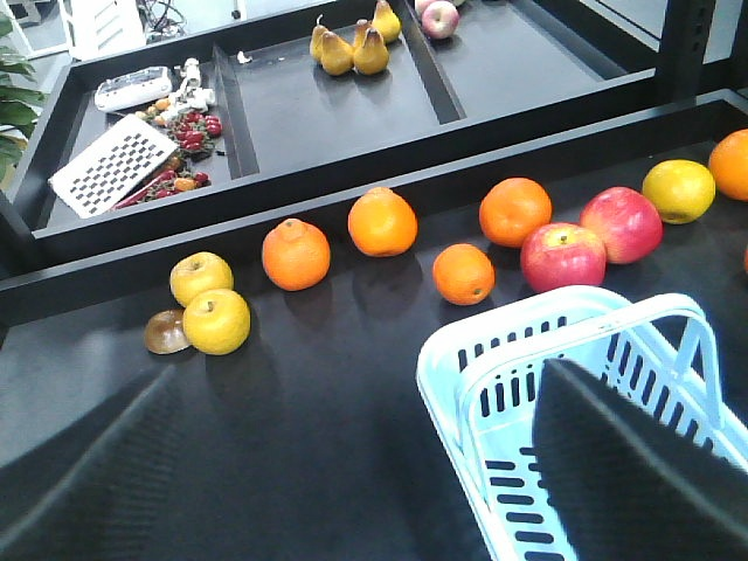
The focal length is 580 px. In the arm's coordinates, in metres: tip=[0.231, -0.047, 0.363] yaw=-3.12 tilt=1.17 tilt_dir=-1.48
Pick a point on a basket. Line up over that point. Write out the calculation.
Basket: pixel (482, 362)
Where the gripper would land: below the picture
Offset right in the picture ≈ 0.047 m
Offset up in the picture ≈ 0.145 m
Picture right, in the arm's axes = (cos(yaw), sin(yaw)) = (cos(-3.12), sin(-3.12)) = (-1.000, -0.022)
Picture up, in the arm's axes = (-sin(yaw), cos(yaw)) = (0.022, -1.000)
Move = offset right * picture right + offset up * picture up = 0.047 * (-1.000, -0.022) + 0.145 * (0.022, -1.000) = (-0.044, -0.146) m
Target = tip + move = (0.231, -0.047) + (-0.044, -0.146) = (0.187, -0.193) m
Length of the move = sqrt((-0.044)^2 + (-0.146)^2) = 0.152 m
Lined up to begin with (within 0.02 m)? 0.152 >= 0.02, so no
